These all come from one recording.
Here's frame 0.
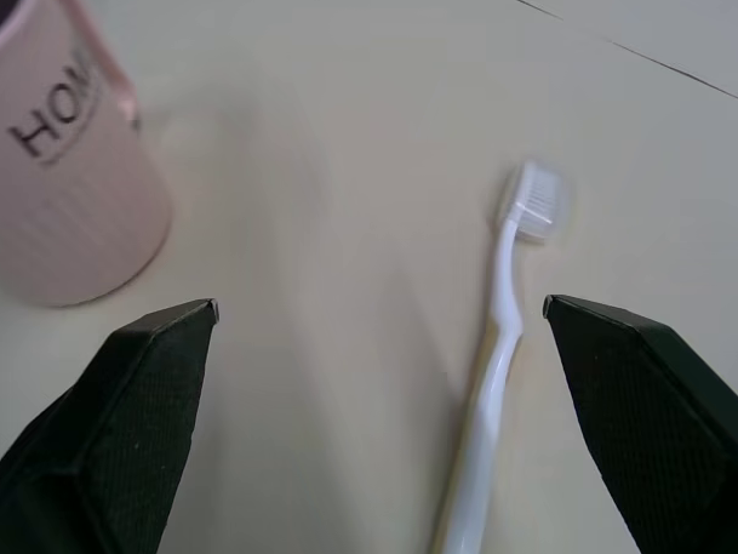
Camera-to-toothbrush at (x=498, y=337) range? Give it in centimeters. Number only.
15.7

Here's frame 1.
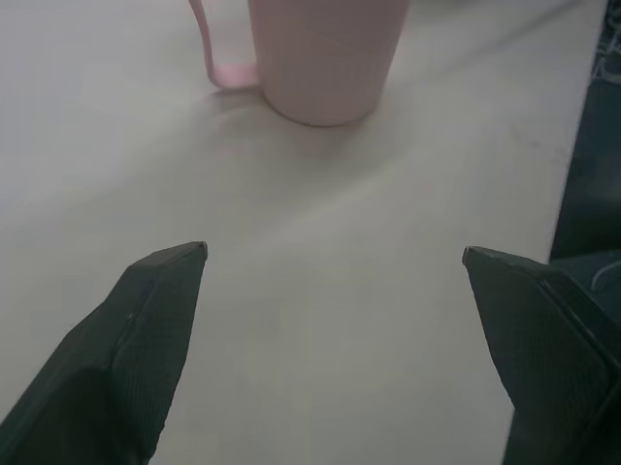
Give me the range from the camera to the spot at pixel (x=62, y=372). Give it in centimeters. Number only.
5.5

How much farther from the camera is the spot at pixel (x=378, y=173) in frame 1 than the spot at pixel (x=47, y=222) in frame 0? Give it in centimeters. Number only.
6.4

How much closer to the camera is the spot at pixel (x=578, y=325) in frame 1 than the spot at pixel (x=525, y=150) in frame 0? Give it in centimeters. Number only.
14.2

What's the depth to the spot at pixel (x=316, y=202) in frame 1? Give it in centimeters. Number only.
19.3

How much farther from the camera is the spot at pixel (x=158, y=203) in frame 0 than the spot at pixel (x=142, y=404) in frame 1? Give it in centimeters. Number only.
11.1

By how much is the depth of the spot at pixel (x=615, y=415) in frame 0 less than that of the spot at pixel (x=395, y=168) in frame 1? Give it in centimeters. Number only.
12.6

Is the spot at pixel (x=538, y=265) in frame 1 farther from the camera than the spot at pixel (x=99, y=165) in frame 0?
no

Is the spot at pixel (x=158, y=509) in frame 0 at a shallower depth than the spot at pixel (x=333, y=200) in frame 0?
yes

